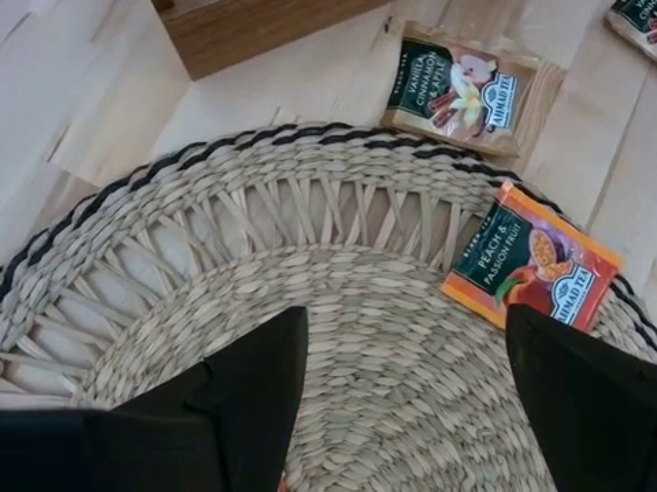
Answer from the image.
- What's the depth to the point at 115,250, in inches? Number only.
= 8.4
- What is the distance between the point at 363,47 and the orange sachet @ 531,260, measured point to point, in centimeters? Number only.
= 14.2
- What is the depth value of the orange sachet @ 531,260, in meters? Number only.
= 0.211
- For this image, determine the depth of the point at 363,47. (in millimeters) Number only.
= 237
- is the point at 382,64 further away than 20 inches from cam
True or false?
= False.
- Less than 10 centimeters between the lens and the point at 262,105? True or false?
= False.
